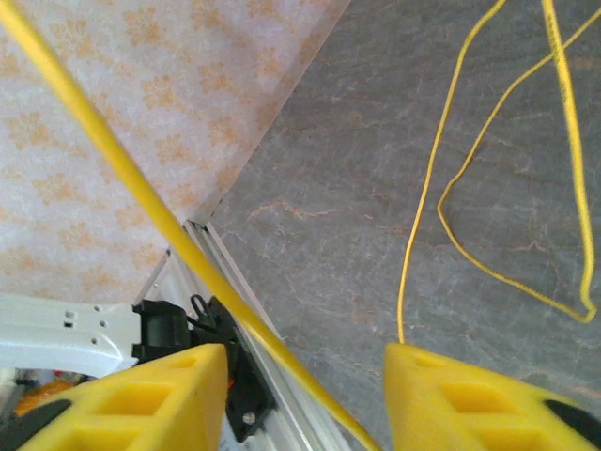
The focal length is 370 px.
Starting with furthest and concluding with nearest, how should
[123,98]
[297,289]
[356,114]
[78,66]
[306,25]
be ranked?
[306,25] > [123,98] > [78,66] > [356,114] > [297,289]

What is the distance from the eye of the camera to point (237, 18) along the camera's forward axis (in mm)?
583

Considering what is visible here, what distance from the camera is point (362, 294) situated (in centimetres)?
38.2

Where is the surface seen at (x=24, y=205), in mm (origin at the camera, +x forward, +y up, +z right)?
(564, 27, -434)

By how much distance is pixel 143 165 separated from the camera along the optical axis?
62.4cm

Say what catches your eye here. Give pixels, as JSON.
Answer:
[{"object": "yellow cable", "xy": [170, 225]}]

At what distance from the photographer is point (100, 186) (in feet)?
1.99

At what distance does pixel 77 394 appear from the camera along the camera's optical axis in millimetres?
67

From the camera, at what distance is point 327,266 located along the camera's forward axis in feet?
1.41

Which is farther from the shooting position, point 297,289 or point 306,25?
point 306,25

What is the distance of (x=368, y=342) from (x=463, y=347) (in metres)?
0.09

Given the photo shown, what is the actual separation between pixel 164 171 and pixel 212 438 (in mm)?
624

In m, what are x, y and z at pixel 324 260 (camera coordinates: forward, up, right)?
(0.433, -0.045, 0.024)

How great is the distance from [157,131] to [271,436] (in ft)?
1.59

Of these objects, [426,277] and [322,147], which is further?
[322,147]

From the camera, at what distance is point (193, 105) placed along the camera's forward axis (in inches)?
24.27

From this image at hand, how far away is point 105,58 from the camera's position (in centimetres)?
52.3

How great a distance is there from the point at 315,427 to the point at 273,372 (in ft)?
0.28
